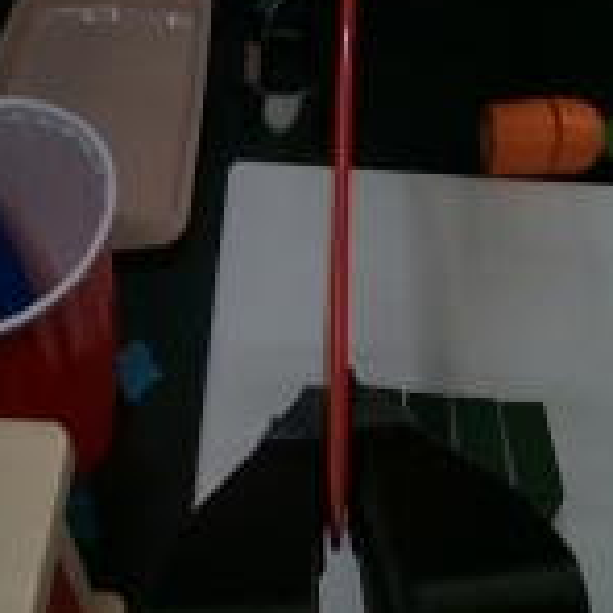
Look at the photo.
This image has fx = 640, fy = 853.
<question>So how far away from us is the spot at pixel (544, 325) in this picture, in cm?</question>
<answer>About 32.9 cm.</answer>
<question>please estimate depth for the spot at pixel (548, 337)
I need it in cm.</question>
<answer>About 32.5 cm.</answer>
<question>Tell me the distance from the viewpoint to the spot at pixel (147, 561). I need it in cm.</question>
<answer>About 25.4 cm.</answer>
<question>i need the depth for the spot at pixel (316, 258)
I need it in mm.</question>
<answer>About 342 mm.</answer>
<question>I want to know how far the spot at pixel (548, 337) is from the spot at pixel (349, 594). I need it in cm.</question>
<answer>About 14.8 cm.</answer>
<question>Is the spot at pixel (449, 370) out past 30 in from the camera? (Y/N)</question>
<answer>N.</answer>
